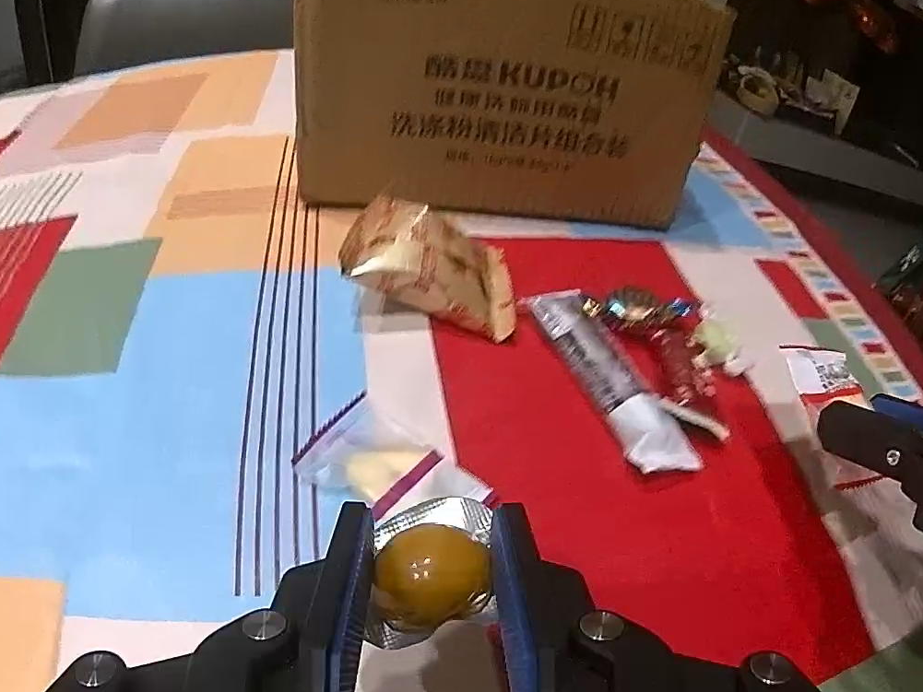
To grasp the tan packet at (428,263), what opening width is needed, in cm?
Looks like 4.8 cm.
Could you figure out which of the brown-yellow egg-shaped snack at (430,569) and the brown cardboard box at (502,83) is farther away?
The brown cardboard box is farther.
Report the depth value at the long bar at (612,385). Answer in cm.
About 22.5 cm.
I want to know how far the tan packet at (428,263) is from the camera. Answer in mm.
241 mm.
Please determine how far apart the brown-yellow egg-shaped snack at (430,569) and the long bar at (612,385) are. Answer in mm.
Roughly 137 mm.
